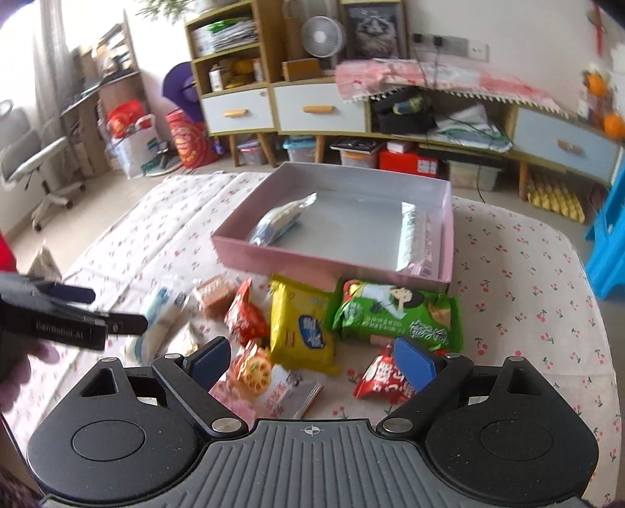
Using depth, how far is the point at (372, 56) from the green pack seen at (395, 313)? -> 1219 mm.
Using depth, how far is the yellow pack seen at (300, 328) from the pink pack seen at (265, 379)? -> 50 mm.
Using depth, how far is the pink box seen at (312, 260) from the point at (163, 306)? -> 165 mm.
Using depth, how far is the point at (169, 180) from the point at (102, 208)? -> 1291 mm.
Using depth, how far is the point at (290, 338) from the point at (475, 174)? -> 1062 mm.
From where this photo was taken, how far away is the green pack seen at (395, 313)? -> 223 mm.
